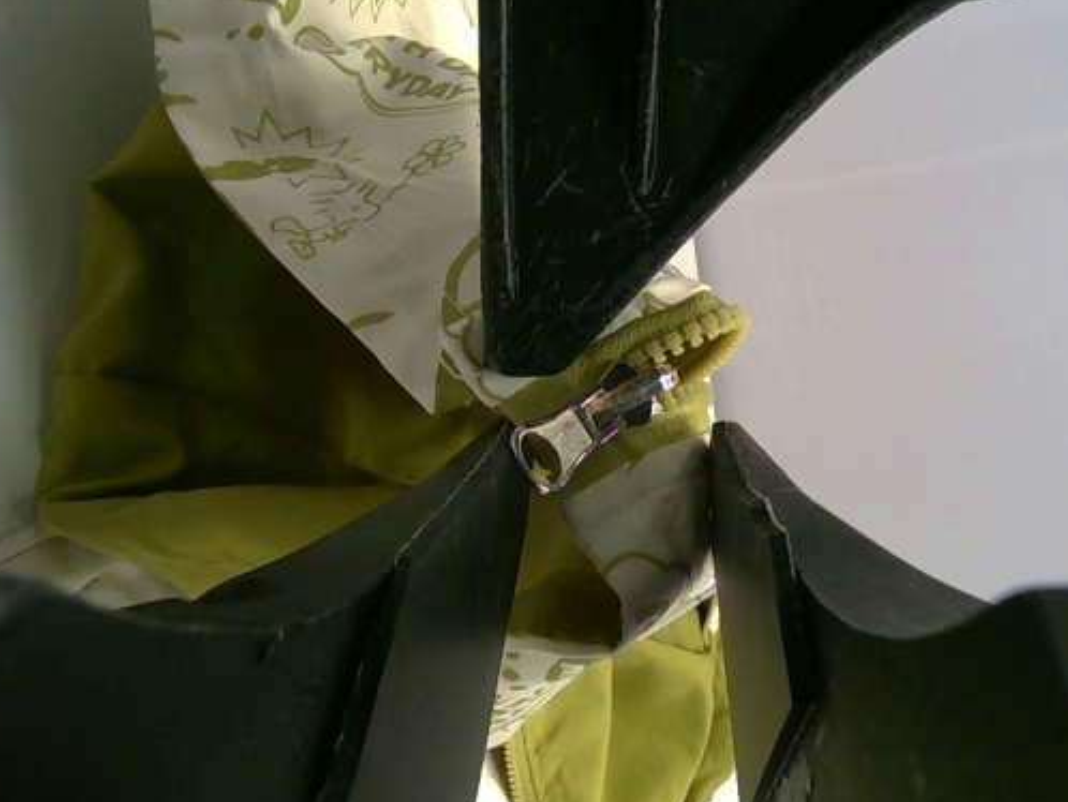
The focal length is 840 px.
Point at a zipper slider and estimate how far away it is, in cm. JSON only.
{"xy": [554, 444], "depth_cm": 13.4}
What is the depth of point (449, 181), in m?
0.196
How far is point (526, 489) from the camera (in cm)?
14.3
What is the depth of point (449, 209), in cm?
18.8
